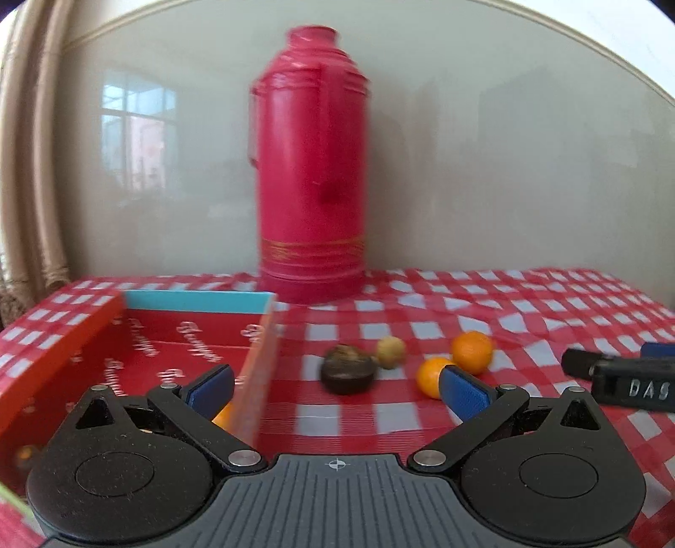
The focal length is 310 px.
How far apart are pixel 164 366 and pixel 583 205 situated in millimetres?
753

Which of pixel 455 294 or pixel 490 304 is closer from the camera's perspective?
pixel 490 304

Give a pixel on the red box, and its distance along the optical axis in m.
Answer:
[169, 350], 0.274 m

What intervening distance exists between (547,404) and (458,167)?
482 mm

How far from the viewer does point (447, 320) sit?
341 mm

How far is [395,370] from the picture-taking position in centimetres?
26.2

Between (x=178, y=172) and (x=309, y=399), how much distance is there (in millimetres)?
446

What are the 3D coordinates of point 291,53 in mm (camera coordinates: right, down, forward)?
(-55, -286, 297)

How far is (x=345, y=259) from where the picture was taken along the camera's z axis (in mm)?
382

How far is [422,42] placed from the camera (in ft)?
1.285

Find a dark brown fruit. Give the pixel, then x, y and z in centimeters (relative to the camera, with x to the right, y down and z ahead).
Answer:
[347,374], at (0.8, 6.2, 22.8)

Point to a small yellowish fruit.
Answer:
(390, 352)

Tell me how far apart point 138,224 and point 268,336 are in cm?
43.9

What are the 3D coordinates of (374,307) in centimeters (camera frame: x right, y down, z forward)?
(4.5, 1.9, 37.6)

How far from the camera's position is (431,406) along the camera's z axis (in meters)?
0.218

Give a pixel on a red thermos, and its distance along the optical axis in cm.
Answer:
(312, 169), 32.3 cm

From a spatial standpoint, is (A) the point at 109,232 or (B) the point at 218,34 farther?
(A) the point at 109,232

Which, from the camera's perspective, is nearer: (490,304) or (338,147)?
(338,147)

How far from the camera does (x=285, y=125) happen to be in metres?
0.312

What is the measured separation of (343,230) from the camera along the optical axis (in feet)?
1.206

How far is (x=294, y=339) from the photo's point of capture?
309 millimetres
